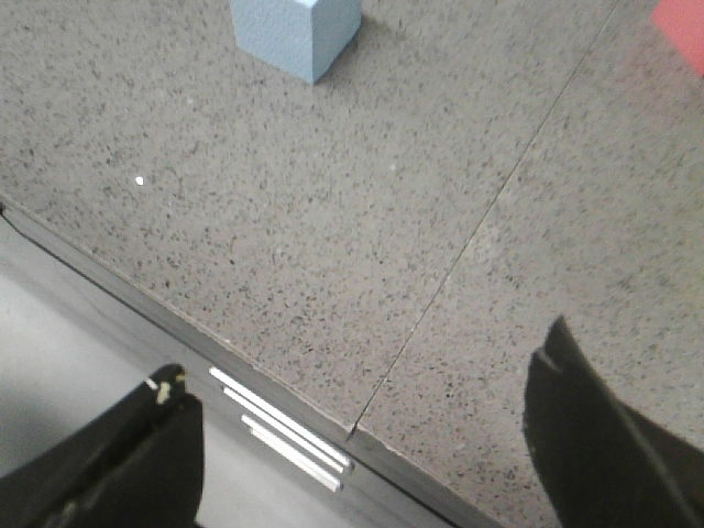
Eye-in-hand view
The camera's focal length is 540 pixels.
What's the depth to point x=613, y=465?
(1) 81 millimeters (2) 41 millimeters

1

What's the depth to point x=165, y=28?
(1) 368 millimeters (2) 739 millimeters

1

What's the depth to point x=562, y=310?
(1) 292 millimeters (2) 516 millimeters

1

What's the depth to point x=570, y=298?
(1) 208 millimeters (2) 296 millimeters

2

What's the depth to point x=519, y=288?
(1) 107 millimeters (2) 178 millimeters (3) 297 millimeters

3

